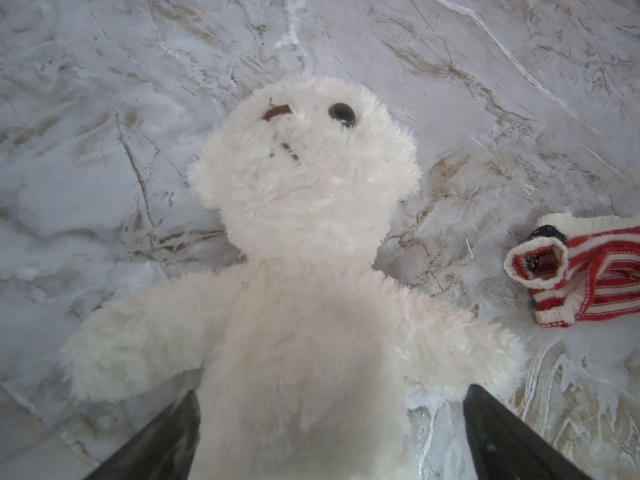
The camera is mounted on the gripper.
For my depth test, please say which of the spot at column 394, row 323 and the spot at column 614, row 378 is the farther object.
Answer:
spot at column 614, row 378
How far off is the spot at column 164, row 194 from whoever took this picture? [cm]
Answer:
20.4
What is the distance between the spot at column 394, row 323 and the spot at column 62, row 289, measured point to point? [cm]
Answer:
20.4
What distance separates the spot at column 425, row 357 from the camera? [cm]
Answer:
13.0
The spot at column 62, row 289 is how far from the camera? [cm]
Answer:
17.5
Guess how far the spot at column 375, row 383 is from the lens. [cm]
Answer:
11.8
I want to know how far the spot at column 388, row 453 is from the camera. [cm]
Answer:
11.3
